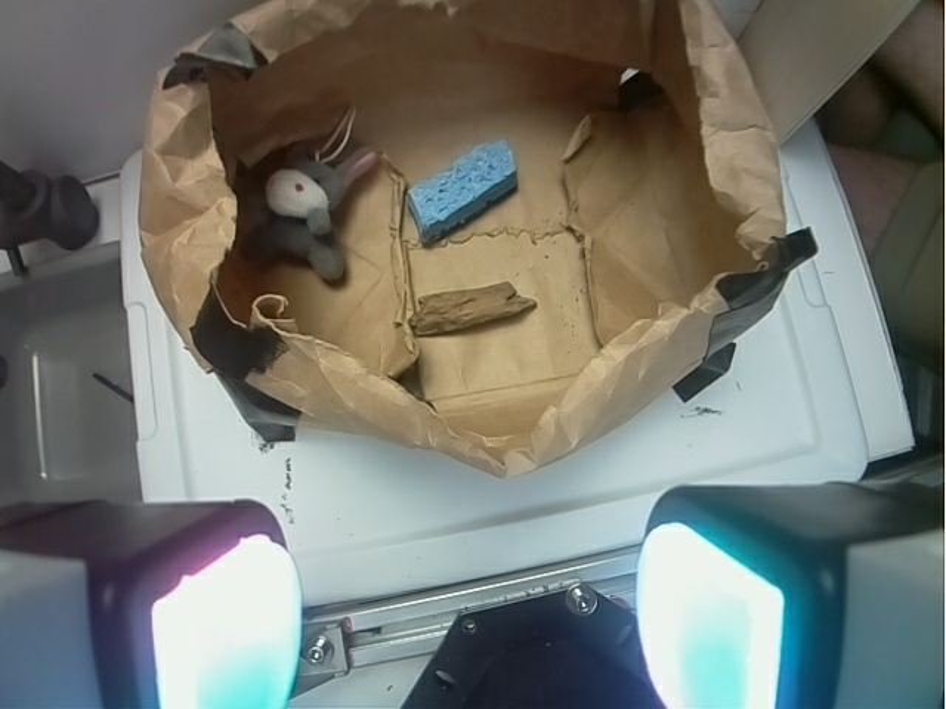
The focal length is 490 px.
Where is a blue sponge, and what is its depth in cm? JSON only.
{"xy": [478, 180], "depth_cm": 27.8}
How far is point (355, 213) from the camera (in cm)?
29.6
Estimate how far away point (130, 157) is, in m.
0.31
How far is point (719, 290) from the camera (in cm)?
16.0
